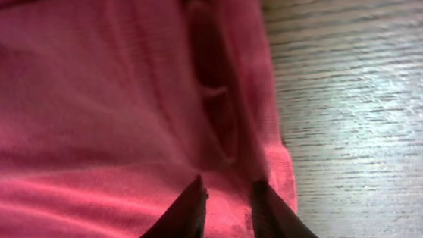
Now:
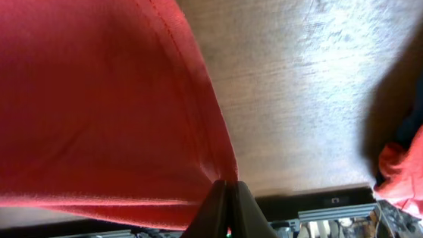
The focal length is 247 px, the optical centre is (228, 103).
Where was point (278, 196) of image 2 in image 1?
out of view
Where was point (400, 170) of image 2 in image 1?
out of view
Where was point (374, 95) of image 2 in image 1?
out of view
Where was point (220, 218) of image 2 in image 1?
on the gripper
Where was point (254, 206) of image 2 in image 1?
on the gripper
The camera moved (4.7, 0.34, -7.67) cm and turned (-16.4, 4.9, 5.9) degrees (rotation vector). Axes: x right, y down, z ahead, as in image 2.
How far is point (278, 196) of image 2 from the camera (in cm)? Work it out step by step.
Match in image 1: out of view, so can't triangulate
Depth by eye ≈ 33.3 cm
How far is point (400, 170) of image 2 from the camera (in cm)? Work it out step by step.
Match in image 1: out of view, so can't triangulate
Depth by eye ≈ 18.7 cm
